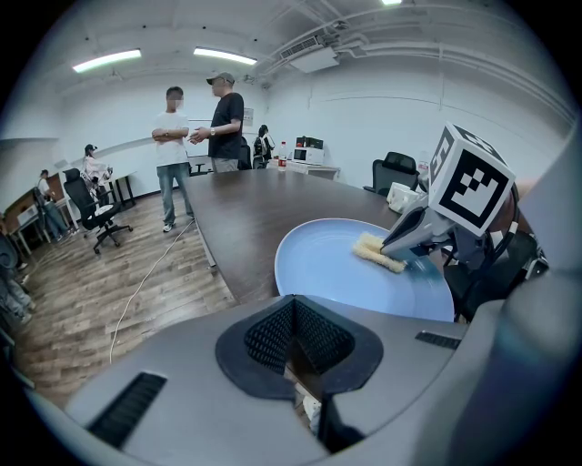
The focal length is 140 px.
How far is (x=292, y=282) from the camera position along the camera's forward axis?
0.515 feet

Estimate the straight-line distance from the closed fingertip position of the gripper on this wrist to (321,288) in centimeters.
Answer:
6.1

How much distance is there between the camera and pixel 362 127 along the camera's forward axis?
7.092 ft

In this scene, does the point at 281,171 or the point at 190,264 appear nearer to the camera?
the point at 281,171

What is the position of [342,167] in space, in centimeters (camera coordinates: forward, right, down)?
(270.7, 106.7, -133.8)

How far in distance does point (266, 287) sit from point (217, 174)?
910mm

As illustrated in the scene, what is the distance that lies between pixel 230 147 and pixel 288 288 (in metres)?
1.452

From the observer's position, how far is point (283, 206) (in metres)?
0.389

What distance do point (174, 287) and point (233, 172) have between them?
1.069m

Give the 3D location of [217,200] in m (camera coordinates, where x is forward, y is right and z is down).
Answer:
(0.399, -0.237, -0.094)

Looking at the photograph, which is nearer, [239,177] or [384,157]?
[239,177]

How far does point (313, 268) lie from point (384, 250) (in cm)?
11.7

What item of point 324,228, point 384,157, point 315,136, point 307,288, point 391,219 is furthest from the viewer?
point 315,136

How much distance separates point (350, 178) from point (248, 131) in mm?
3684

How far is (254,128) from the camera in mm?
3959

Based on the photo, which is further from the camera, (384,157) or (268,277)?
(384,157)

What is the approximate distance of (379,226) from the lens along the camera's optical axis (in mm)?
333

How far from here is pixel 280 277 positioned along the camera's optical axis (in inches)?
5.75

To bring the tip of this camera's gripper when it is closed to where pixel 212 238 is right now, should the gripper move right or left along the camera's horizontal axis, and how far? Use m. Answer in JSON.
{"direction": "left", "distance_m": 0.156}

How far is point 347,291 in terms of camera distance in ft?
0.522

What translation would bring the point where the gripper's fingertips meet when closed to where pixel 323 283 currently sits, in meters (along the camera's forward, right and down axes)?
(0.057, 0.031, 0.015)

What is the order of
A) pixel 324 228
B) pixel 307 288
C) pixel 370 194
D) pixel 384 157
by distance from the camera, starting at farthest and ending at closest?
1. pixel 384 157
2. pixel 370 194
3. pixel 324 228
4. pixel 307 288

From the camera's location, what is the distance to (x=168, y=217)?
5.024 feet

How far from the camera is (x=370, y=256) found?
203 mm

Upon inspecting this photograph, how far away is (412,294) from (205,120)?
4800 millimetres

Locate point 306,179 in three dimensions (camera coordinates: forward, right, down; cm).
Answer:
(77.9, 7.9, -29.8)

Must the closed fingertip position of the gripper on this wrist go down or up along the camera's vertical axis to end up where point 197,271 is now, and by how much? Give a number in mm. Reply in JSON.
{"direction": "down", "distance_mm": 331}
